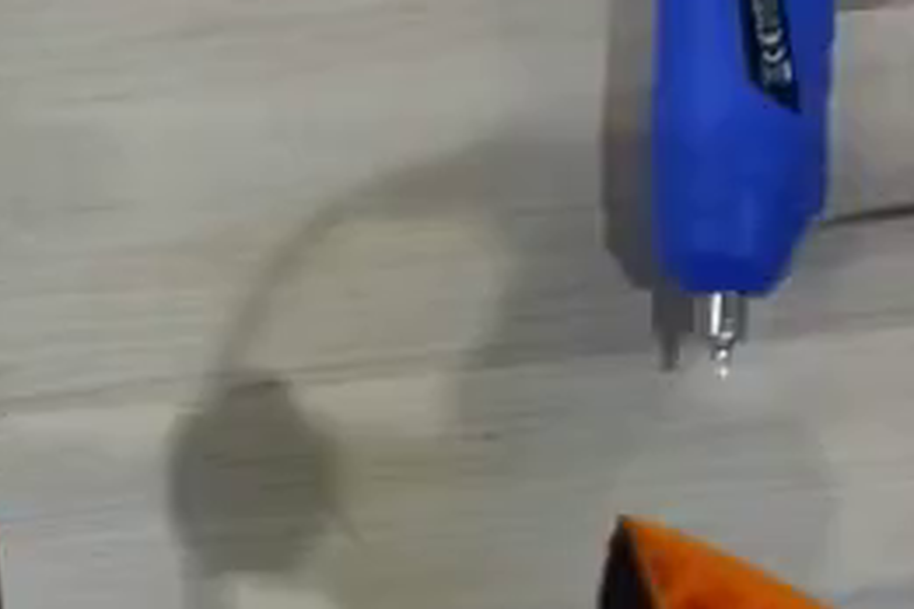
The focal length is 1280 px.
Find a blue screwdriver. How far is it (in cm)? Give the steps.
Pixel: (751, 78)
Edge pixels: (649, 120), (828, 120)
Apparent size = 828 - 649 = 179 px
Actual size ~ 4.5 cm
Depth = focal length * actual size / apparent size = 1280 * 4.5 / 179 = 32.2 cm
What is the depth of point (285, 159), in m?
0.384
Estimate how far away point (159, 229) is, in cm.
38.9
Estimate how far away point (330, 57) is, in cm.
37.9
